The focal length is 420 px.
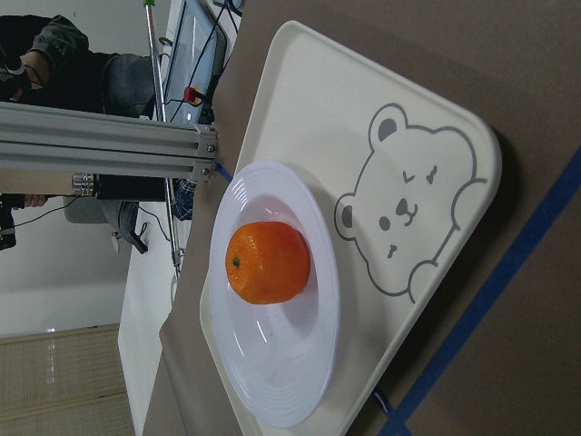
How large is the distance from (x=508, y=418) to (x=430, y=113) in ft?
0.561

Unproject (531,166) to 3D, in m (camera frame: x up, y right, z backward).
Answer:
(0.024, 0.116, -0.203)

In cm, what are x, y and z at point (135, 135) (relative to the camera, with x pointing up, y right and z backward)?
(9.2, -17.8, -47.8)

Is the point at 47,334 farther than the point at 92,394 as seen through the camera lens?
Yes

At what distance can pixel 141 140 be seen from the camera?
48.4cm

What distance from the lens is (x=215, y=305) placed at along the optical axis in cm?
47.3

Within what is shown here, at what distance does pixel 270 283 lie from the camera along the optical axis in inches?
13.03

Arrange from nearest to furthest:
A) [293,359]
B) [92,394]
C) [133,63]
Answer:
[293,359]
[133,63]
[92,394]

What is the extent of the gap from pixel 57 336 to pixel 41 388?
31.6cm

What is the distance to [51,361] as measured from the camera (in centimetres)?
213.9

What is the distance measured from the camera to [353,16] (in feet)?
1.030

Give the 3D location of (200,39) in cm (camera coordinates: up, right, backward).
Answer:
(34.2, -17.7, -81.1)

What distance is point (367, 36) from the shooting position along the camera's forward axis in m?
0.301

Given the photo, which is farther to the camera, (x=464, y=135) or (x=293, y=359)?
(x=293, y=359)

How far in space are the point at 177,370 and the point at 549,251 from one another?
602 millimetres

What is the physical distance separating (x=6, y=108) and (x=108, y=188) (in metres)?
0.529

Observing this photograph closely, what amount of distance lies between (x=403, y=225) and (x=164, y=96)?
0.879m

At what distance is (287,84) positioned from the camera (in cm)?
39.0

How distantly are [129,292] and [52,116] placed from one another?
117.1cm

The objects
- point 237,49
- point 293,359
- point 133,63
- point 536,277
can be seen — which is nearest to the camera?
point 536,277

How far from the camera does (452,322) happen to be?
0.240 meters

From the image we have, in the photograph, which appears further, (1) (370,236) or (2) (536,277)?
(1) (370,236)

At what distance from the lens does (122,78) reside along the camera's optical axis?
1324 millimetres
